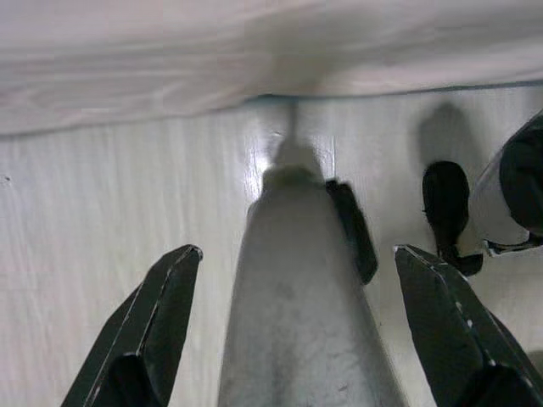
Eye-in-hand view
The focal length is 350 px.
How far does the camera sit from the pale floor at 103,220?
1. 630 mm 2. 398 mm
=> 1
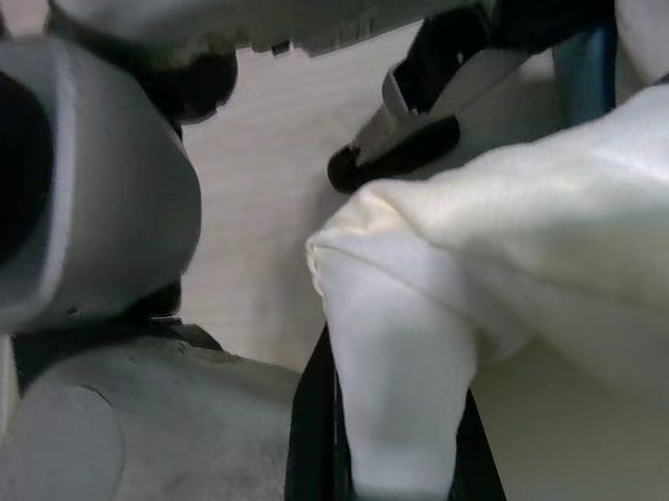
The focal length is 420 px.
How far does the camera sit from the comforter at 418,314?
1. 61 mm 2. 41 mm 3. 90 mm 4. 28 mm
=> 1
